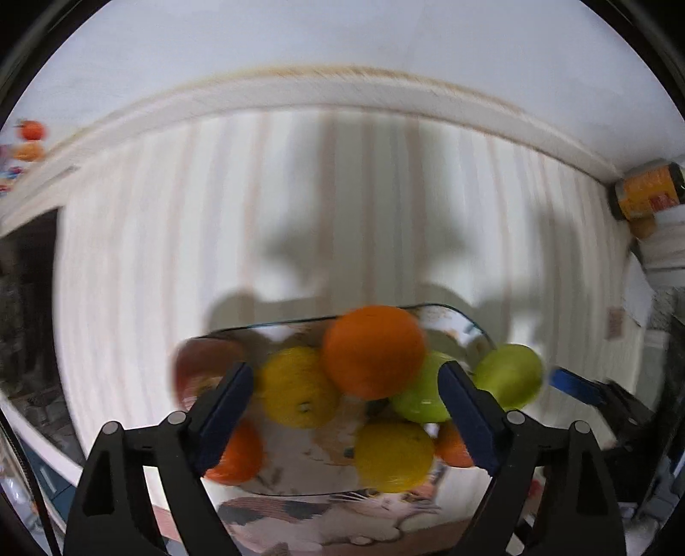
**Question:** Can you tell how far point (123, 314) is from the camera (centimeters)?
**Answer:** 19.6 cm.

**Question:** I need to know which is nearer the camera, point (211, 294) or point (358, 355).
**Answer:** Point (358, 355).

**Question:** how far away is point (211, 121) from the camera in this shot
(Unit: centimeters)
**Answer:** 20.6 cm.

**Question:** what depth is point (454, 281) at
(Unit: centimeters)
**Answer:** 22.3 cm.

